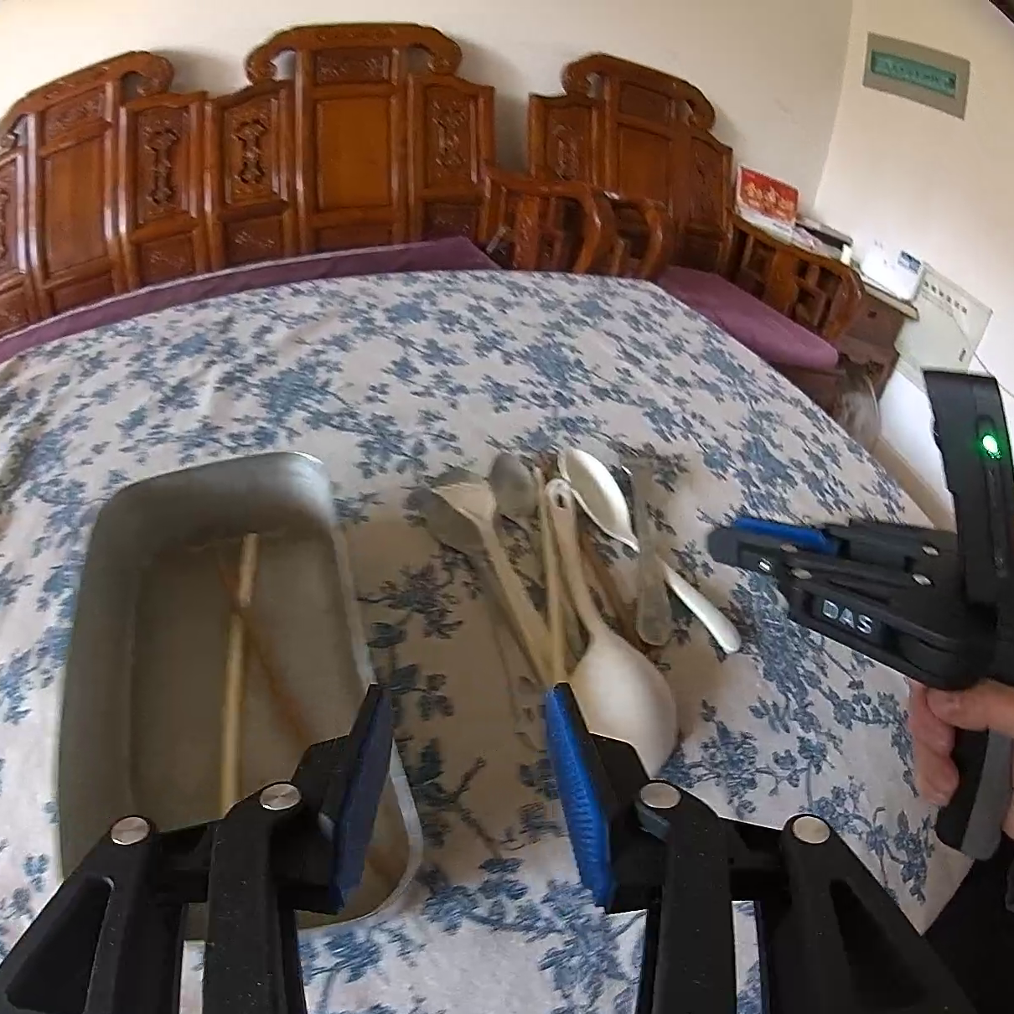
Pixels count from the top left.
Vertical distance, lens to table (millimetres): 204
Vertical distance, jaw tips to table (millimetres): 83
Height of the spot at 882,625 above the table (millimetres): 102
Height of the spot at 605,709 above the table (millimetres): 21
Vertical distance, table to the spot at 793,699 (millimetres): 0
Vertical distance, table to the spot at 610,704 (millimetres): 22
